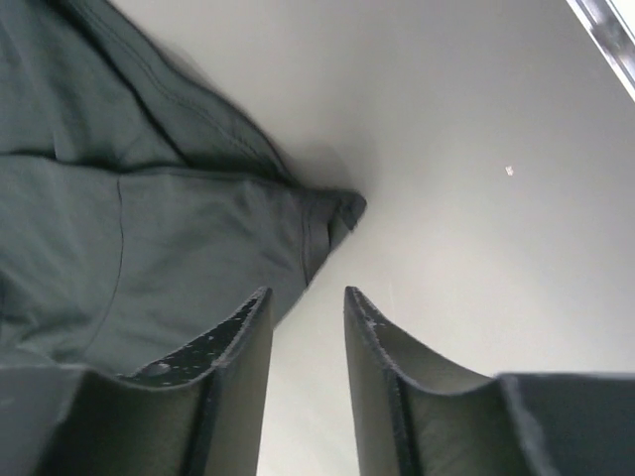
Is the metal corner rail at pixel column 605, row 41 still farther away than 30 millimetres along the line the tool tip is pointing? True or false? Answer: true
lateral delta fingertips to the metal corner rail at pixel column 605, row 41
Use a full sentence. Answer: With respect to the gripper tips, the lateral displacement of the metal corner rail at pixel column 605, row 41 is 102 millimetres to the right.
